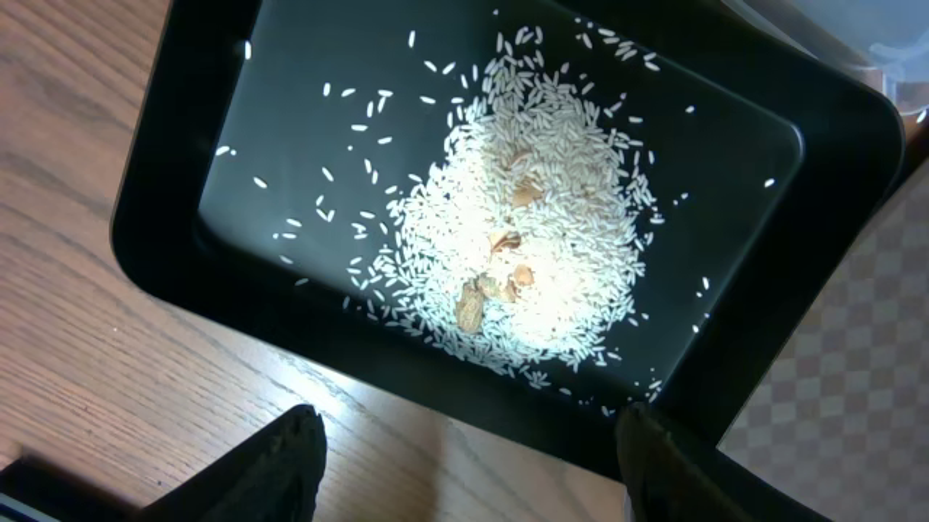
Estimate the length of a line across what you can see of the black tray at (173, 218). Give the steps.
Physical span: about 28.2 cm
Opposite edges: (145, 99), (823, 283)
Span in the image = sqrt((823 - 145)^2 + (283 - 99)^2) = 703 px
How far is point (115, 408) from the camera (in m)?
0.253
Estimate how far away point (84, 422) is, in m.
0.256
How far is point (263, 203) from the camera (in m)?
0.223
